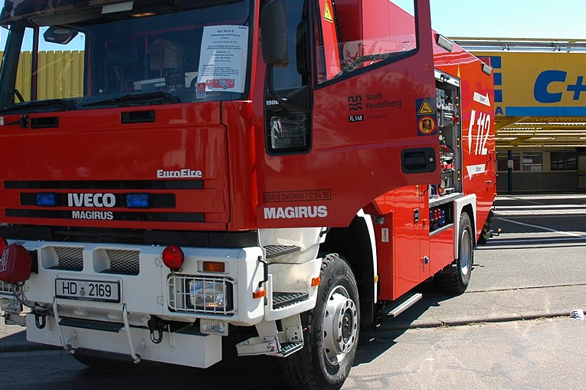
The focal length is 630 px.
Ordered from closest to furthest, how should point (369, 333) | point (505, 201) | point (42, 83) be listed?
point (42, 83), point (369, 333), point (505, 201)

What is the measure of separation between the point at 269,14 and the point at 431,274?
13.3 feet

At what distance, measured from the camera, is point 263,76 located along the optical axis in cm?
398

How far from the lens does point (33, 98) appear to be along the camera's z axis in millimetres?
4632

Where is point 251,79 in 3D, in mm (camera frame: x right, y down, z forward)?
(-262, -734, 3950)

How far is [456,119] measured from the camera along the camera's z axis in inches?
303

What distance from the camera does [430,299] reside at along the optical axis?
27.4 ft

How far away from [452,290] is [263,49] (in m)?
5.70

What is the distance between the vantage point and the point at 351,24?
4.81 meters

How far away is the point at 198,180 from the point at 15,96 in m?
1.82

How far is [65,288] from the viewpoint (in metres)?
4.26

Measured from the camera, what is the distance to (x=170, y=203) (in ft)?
13.2

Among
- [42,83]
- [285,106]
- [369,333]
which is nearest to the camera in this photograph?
[285,106]

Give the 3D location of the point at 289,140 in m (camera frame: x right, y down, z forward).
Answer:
(-0.02, -0.36, 4.09)

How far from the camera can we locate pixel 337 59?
4391 mm

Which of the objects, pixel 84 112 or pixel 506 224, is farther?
pixel 506 224

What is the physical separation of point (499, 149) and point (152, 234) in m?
35.0

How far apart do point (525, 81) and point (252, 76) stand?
1488 centimetres

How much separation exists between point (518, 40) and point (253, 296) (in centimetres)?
1559

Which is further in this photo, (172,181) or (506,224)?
(506,224)

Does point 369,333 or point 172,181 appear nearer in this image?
point 172,181

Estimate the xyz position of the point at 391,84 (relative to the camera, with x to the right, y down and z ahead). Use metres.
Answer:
(0.63, -0.70, 3.98)

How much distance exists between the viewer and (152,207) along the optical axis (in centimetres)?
407
